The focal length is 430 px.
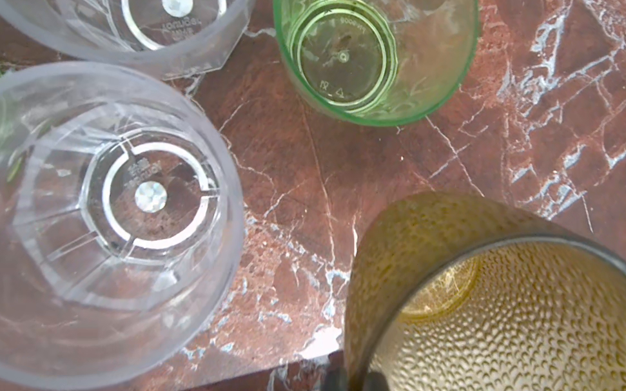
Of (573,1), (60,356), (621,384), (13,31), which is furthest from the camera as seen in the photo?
(573,1)

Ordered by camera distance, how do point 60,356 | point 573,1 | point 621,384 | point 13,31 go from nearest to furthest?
point 621,384 < point 60,356 < point 13,31 < point 573,1

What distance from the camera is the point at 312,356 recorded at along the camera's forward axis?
23.2 cm

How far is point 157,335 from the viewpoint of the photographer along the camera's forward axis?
14.6 cm

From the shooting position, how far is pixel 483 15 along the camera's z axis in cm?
22.8

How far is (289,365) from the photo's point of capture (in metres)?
0.231

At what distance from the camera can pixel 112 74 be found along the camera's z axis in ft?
0.405

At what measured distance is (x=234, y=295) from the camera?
22.5cm

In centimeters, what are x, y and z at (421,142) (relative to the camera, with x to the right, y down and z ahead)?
(6.1, -2.8, 23.0)

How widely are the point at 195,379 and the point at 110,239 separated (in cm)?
7.4

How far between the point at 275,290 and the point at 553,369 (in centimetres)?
13.9

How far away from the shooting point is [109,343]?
0.479 ft

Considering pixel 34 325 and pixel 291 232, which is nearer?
pixel 34 325

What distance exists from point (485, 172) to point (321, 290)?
0.357ft

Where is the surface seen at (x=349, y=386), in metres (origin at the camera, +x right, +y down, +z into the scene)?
(0.008, 0.036, 0.091)

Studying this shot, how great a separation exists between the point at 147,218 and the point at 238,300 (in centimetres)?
5.6

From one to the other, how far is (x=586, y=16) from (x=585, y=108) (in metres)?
0.052

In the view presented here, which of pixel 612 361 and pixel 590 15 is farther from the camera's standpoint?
pixel 590 15

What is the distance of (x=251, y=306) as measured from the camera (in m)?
0.226

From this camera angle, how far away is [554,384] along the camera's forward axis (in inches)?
4.50

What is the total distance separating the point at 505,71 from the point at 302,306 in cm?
16.4

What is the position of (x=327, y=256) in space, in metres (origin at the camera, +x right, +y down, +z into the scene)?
(0.009, 0.029, 0.229)

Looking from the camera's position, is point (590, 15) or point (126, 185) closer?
point (126, 185)
